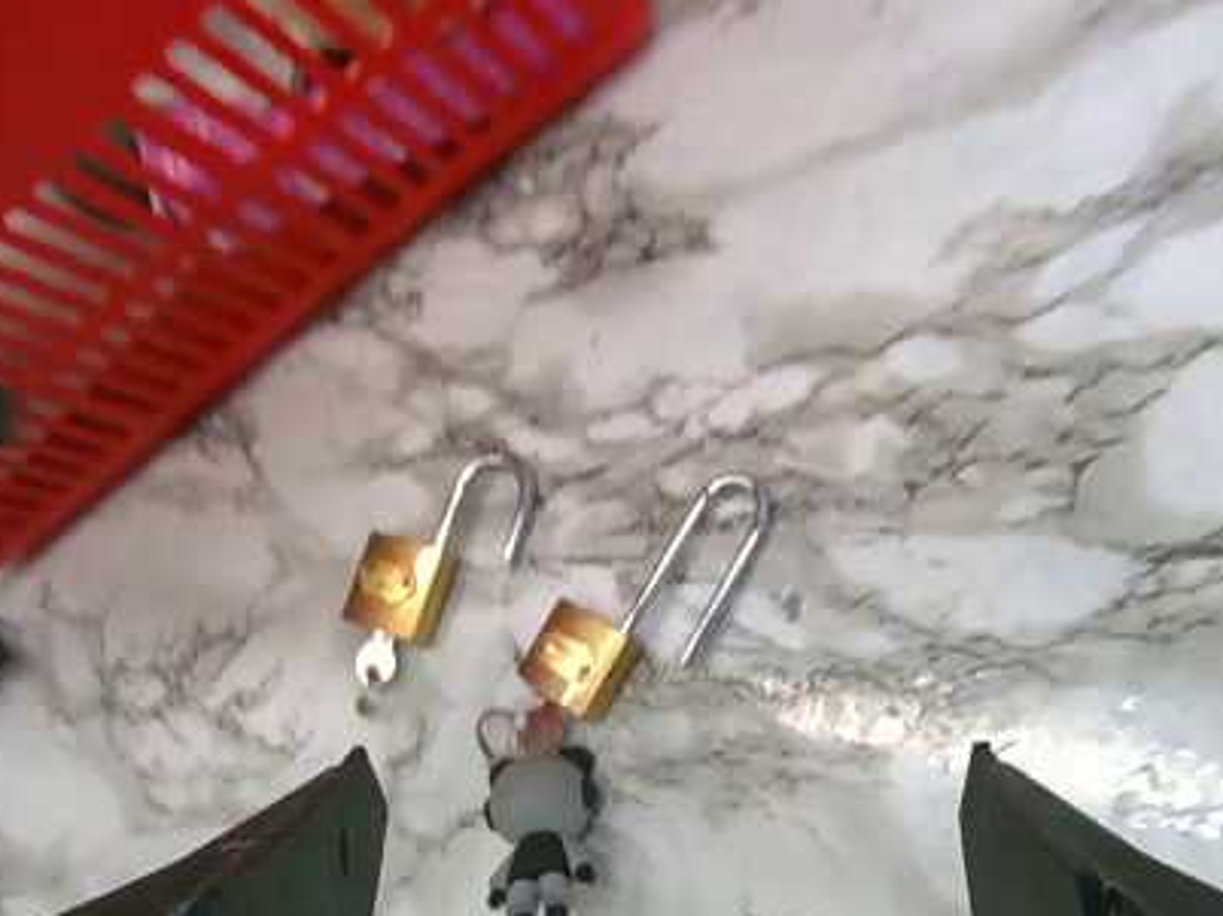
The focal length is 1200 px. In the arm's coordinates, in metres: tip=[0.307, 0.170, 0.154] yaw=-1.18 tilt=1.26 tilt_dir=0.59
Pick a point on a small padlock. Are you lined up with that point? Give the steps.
Small padlock: pixel (582, 655)
Where the gripper would land if it went straight down: (1021, 907)
Gap right in the picture ≈ -0.112 m
Gap up in the picture ≈ 0.074 m
Picture right, in the arm's axes = (cos(yaw), sin(yaw)) = (cos(-1.18), sin(-1.18)) = (0.381, -0.925)
Picture up, in the arm's axes = (-sin(yaw), cos(yaw)) = (0.925, 0.381)
Move = gap right × picture right + gap up × picture up = -0.112 × (0.381, -0.925) + 0.074 × (0.925, 0.381) = (0.026, 0.132) m
Goal = tip + move = (0.307, 0.170) + (0.026, 0.132) = (0.333, 0.302) m
Length of the move = √(0.026² + 0.132²) = 0.135 m
Lined up (within 0.02 m)? 0.135 ≥ 0.02, so no
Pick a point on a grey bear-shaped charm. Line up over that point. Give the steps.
Grey bear-shaped charm: pixel (543, 801)
Where the gripper would land if it went straight down: (1021, 907)
Gap right in the picture ≈ -0.120 m
Gap up in the picture ≈ 0.033 m
Picture right, in the arm's axes = (cos(yaw), sin(yaw)) = (cos(-1.18), sin(-1.18)) = (0.381, -0.925)
Picture up, in the arm's axes = (-sin(yaw), cos(yaw)) = (0.925, 0.381)
Move = gap right × picture right + gap up × picture up = -0.120 × (0.381, -0.925) + 0.033 × (0.925, 0.381) = (-0.015, 0.124) m
Goal = tip + move = (0.307, 0.170) + (-0.015, 0.124) = (0.292, 0.294) m
Length of the move = √((-0.015)² + 0.124²) = 0.125 m
Already lined up (within 0.02 m)? 0.125 ≥ 0.02, so no
